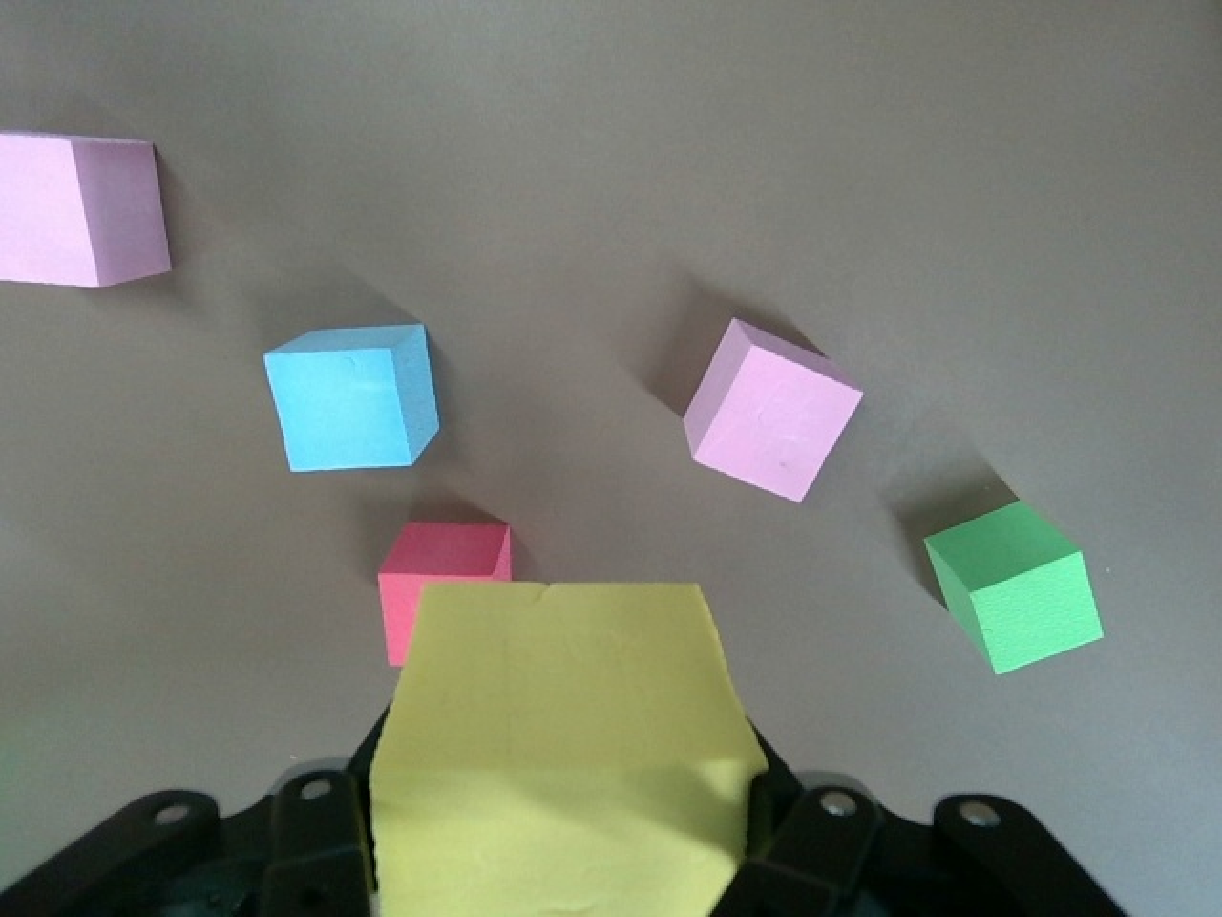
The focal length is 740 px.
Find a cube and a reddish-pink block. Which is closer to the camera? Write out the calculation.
Cube: pixel (83, 224), depth ≈ 32.3 cm
Reddish-pink block: pixel (434, 553), depth ≈ 41.2 cm
Depths: 32.3 < 41.2
Closer to the camera: cube
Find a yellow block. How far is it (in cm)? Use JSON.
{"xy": [566, 763], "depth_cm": 11.1}
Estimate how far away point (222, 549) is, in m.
0.451
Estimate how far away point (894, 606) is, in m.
0.465
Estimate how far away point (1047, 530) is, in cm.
40.4
